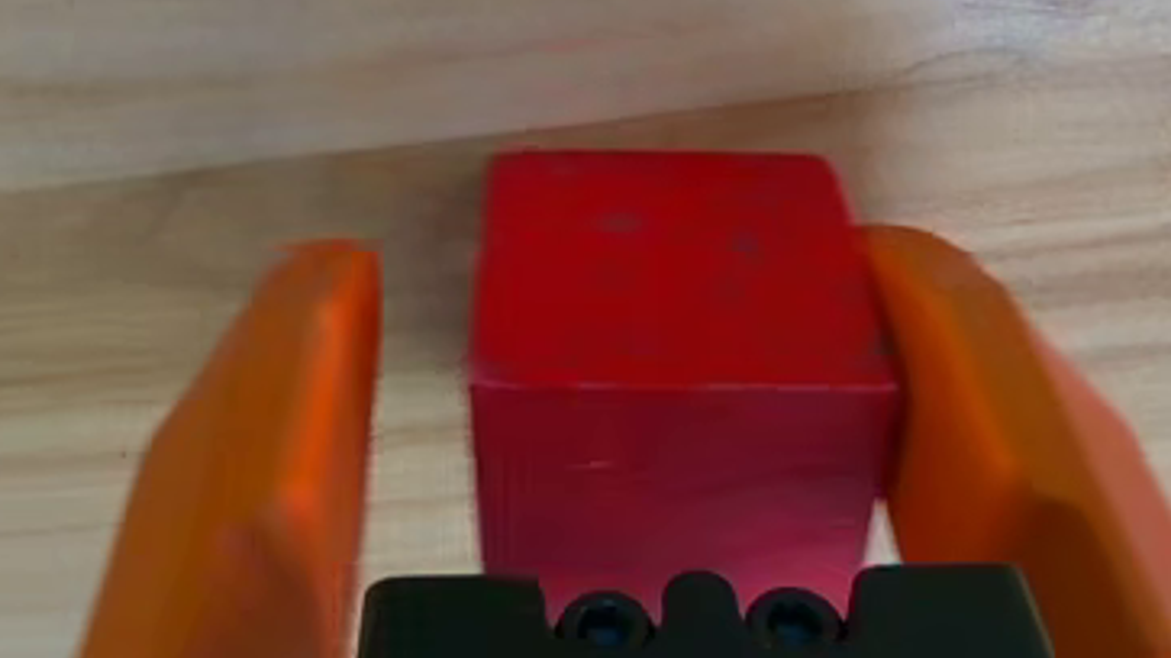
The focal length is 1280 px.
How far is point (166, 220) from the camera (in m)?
0.157
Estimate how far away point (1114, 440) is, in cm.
10.6
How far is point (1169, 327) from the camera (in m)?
0.161
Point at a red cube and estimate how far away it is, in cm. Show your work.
Position in the image: (679, 353)
Edges: (469, 382), (898, 382)
Size in the image = 898 - 469 = 429 px
Real size ≈ 3.9 cm
Depth = focal length * real size / size in the image = 1280 * 3.9 / 429 = 11.6 cm
